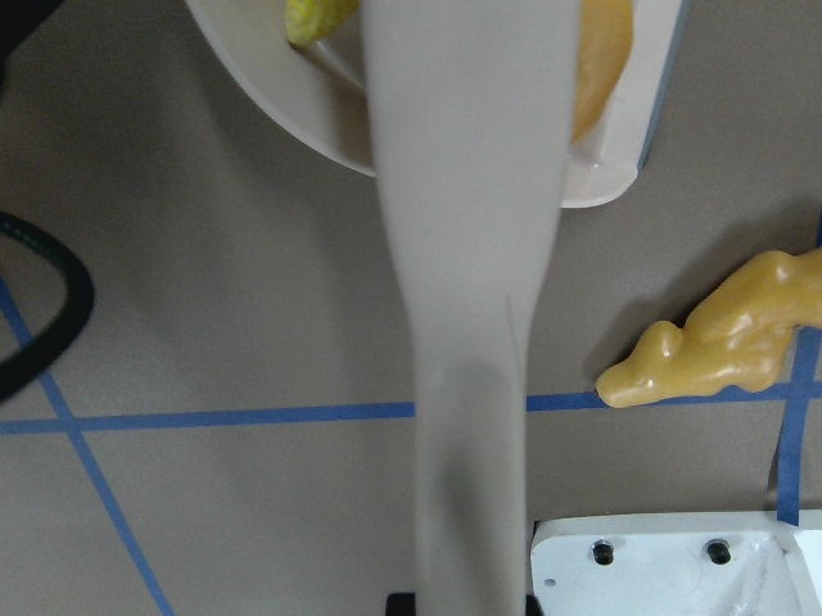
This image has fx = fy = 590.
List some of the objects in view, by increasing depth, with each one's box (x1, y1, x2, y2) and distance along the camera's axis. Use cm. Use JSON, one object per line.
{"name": "white plastic part", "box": [362, 0, 579, 616], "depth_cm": 11.7}
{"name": "white plate", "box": [186, 0, 687, 208], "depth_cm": 20.9}
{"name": "white plastic part", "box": [563, 0, 683, 208], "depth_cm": 24.2}
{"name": "white plastic part", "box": [532, 511, 822, 616], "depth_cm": 32.4}

